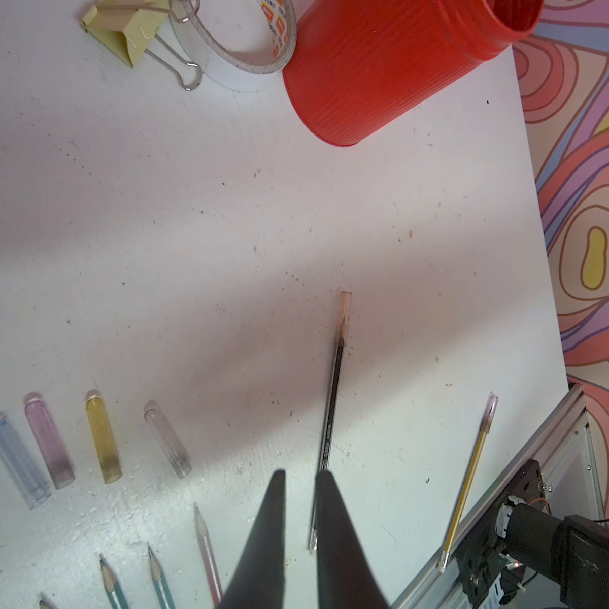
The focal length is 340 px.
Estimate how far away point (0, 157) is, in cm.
18.5
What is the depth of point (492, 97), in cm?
47.0
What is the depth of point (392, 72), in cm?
22.6
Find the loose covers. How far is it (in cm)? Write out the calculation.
Location: (101, 437)
Edge pixels: (91, 389), (114, 481)
Span in the image = √((114 − 91)² + (481 − 389)²) = 95 px
Actual span ≈ 5.5 cm
Distance = focal length × actual span ÷ span in the image = 340 × 5.5 ÷ 95 = 19.7 cm
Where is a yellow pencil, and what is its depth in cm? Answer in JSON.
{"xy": [470, 469], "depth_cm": 41.3}
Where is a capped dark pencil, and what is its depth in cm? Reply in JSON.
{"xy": [334, 395], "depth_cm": 29.9}
